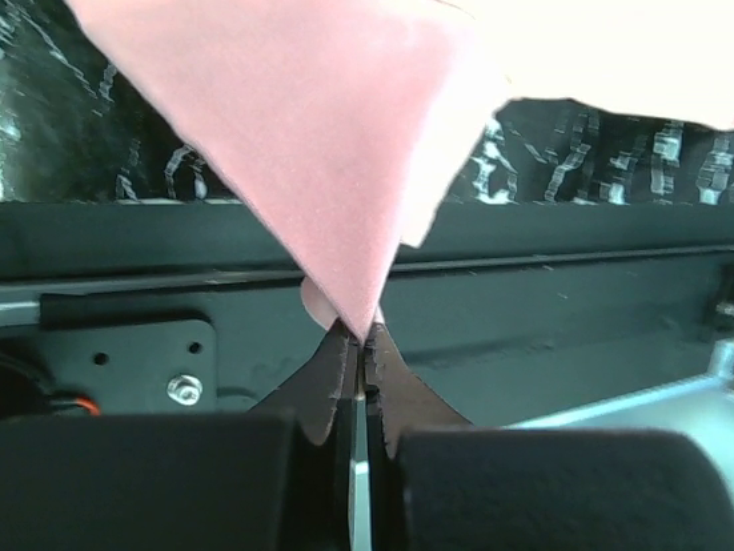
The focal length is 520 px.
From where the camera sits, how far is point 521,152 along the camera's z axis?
0.991ft

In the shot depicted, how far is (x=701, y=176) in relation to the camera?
380 millimetres

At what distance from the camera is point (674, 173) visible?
0.367 meters

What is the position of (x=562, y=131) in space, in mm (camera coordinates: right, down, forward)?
(118, -87, 310)

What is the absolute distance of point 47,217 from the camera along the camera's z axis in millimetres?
212

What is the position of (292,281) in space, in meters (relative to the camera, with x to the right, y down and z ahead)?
(-0.038, 0.003, 0.268)

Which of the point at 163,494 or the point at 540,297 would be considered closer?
the point at 163,494

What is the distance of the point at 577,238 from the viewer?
34.7 cm

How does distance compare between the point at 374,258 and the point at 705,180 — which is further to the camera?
the point at 705,180

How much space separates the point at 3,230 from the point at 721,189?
46.4 centimetres

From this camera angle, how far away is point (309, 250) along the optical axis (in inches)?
5.98

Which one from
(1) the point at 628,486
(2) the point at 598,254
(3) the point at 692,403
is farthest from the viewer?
(3) the point at 692,403

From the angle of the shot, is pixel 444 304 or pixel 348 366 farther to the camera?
pixel 444 304

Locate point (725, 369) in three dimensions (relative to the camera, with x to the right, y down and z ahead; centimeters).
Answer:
(33.5, 8.8, 47.9)

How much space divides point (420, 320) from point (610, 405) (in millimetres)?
214

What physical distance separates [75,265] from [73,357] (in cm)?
4.0

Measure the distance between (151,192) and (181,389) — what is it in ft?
0.315

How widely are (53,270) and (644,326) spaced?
39.8 cm

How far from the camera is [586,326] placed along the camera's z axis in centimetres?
37.4

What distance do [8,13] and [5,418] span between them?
14.3cm

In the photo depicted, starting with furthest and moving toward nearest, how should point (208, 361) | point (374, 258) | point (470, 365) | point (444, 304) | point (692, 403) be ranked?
point (692, 403)
point (470, 365)
point (444, 304)
point (208, 361)
point (374, 258)

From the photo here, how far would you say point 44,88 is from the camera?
196 millimetres

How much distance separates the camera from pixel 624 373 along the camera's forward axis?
410 mm
